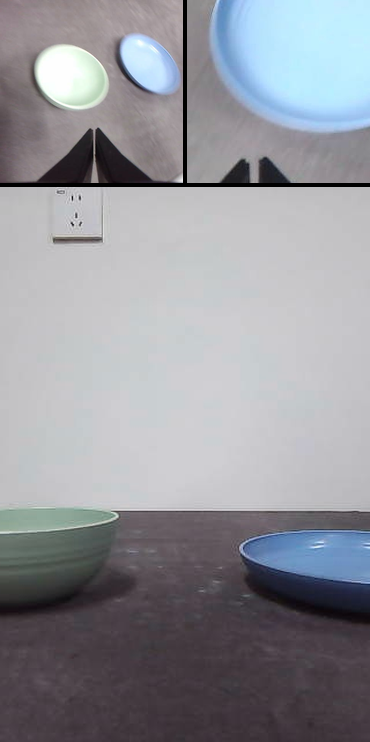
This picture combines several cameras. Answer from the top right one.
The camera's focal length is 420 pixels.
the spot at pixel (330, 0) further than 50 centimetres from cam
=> No.
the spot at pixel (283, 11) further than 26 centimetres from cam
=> Yes.
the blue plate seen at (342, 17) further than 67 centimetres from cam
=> No.
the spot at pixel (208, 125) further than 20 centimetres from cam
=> Yes.
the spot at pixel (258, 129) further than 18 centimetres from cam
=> Yes.
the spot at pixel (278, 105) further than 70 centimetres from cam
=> No.
